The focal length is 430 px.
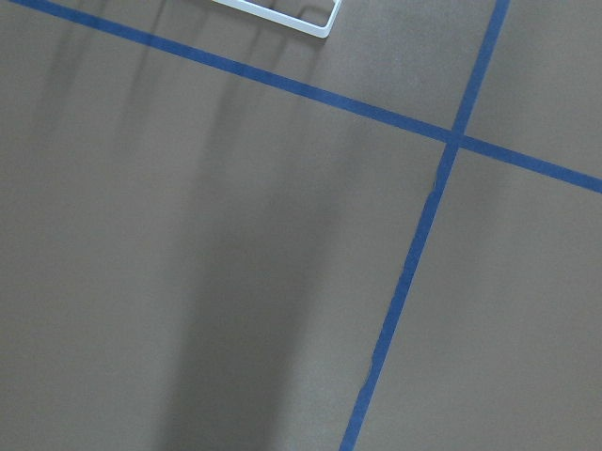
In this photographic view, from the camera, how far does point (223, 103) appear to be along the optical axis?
1.133ft

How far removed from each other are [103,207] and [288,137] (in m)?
0.16

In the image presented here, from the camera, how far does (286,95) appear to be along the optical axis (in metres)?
0.34

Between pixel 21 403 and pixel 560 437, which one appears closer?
pixel 560 437

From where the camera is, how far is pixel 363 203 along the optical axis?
1.103 feet

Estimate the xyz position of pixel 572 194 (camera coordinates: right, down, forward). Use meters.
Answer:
(0.203, -0.022, 0.326)

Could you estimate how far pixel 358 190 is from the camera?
13.25 inches

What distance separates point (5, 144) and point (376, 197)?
12.02 inches

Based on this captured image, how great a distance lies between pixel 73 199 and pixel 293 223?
178 mm

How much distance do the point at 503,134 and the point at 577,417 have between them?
0.715 feet

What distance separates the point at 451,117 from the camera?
0.33 meters

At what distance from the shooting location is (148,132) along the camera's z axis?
349mm

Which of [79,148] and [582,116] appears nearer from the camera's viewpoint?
[582,116]

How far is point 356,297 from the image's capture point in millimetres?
334

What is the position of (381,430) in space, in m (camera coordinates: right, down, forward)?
(0.060, 0.157, 0.329)

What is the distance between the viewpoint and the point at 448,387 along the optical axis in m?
0.33

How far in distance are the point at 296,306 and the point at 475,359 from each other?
0.459ft

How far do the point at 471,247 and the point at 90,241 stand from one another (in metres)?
0.30

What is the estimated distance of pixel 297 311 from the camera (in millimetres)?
336

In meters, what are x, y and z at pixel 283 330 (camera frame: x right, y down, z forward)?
(-0.014, 0.082, 0.337)
